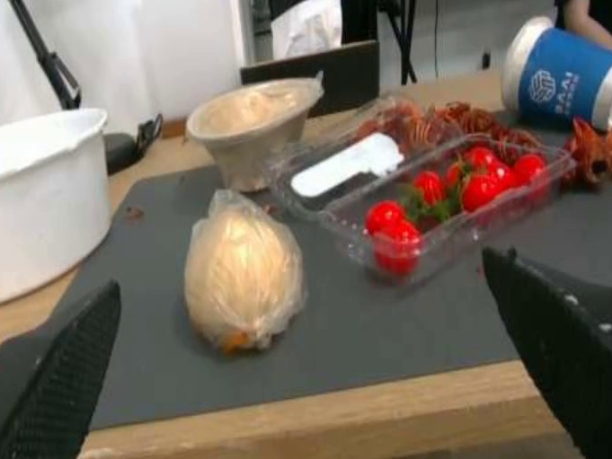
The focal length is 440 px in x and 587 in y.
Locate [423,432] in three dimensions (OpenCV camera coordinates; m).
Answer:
(0.059, 0.078, 0.229)

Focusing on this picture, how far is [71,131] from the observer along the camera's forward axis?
0.501m

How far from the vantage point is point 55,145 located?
50.8 centimetres

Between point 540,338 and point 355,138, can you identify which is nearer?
point 540,338

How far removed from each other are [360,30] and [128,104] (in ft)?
5.479

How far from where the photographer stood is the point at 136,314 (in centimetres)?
32.7

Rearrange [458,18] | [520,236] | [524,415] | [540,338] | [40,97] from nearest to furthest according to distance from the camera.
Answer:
1. [540,338]
2. [524,415]
3. [520,236]
4. [40,97]
5. [458,18]

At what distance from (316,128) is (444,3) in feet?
7.700

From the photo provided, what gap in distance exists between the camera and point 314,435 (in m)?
0.226

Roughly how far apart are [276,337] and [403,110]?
30.1 cm

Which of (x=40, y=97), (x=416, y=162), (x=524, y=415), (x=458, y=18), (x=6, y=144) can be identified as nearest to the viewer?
(x=524, y=415)

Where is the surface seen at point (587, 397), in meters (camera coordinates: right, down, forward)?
(0.053, 0.024, 0.088)

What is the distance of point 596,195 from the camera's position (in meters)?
0.391

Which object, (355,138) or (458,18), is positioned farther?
(458,18)

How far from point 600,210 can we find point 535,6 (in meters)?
2.861

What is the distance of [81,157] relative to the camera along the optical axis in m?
0.384

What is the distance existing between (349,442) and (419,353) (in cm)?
6.2

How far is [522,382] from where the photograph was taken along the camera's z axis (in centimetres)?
23.7

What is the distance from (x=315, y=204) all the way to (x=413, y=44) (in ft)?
8.448

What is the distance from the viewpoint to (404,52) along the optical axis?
2.167 m

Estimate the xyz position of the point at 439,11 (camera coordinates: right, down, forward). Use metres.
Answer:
(0.786, -0.980, 2.729)

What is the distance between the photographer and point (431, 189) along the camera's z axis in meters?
0.386

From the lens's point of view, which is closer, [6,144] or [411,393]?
[411,393]
